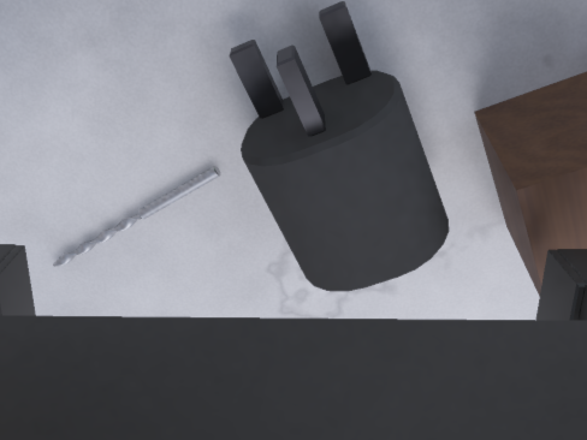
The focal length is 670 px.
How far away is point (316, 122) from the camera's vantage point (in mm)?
139

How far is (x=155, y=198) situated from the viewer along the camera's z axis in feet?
0.600

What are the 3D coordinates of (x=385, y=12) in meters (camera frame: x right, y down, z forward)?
(0.021, -0.048, 0.155)

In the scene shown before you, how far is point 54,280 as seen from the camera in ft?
0.653

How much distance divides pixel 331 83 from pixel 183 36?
0.121ft

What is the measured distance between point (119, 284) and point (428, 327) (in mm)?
144

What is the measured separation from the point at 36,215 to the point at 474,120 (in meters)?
0.122

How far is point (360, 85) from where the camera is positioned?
152 millimetres

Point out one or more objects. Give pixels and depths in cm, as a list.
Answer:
- charger (341, 164): 13.9 cm
- cube (586, 168): 13.4 cm

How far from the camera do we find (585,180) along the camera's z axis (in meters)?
0.136

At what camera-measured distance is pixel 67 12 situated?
154 millimetres

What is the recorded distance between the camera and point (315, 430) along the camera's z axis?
0.057 meters

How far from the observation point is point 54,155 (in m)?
0.175

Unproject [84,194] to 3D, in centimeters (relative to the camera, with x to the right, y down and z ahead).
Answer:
(-5.7, -0.7, 18.2)
